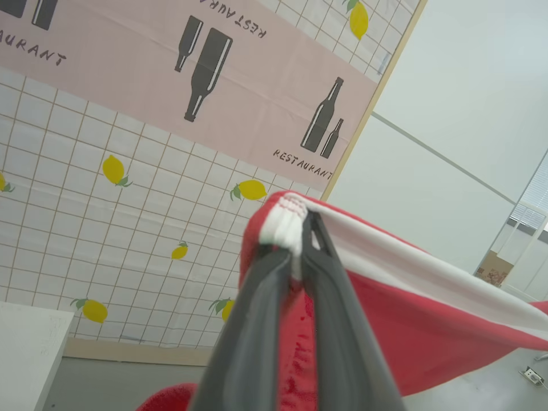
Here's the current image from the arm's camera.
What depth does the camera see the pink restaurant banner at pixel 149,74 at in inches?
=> 19.8
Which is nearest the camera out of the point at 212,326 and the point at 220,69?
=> point at 220,69
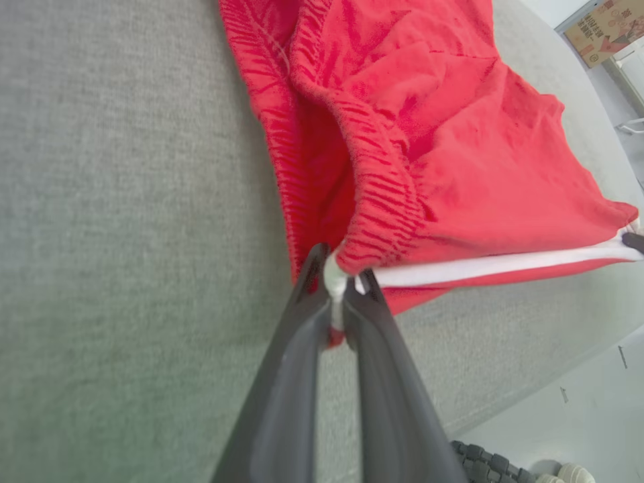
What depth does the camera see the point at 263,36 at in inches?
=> 5.2
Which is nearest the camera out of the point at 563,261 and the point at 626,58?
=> point at 563,261
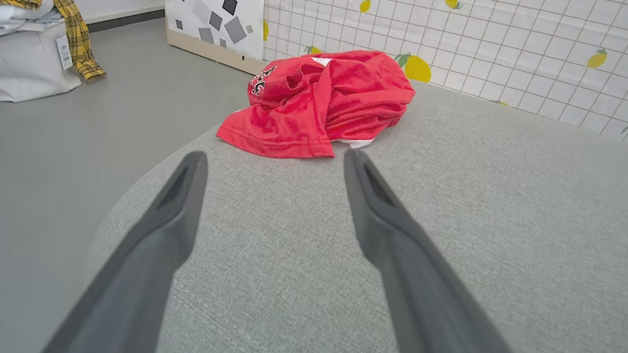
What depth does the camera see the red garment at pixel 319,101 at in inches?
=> 14.1
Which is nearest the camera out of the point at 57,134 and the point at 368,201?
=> point at 368,201
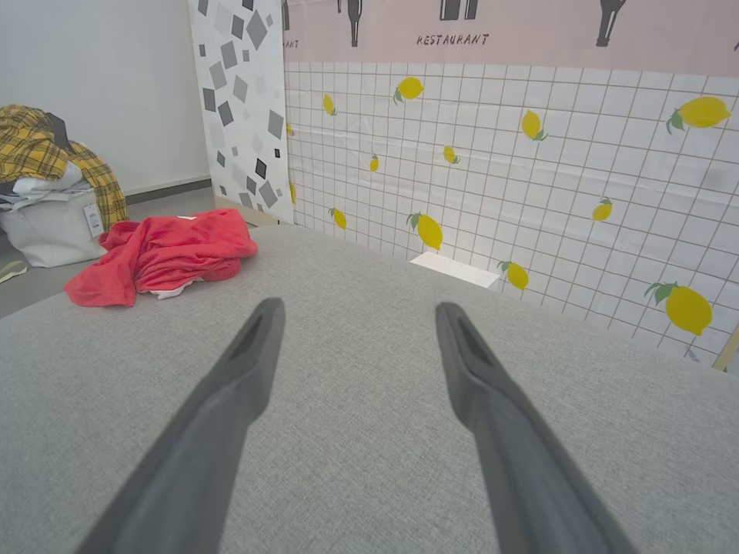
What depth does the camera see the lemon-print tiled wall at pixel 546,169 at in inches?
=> 32.7
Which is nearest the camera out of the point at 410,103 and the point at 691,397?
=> point at 691,397
